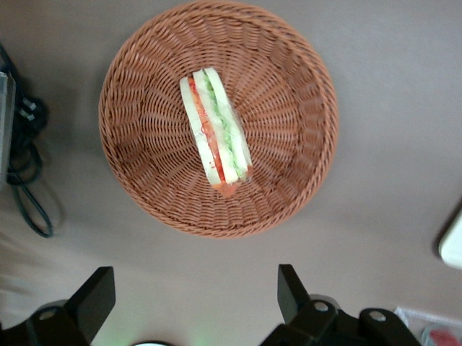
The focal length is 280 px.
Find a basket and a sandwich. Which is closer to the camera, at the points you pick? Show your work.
Basket: pixel (137, 86), depth: about 35.6 cm
Sandwich: pixel (215, 132), depth: about 30.1 cm
Depths: 30.1 < 35.6
Closer to the camera: sandwich
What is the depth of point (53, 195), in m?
0.449
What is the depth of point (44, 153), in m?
0.422
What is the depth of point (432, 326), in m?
0.523
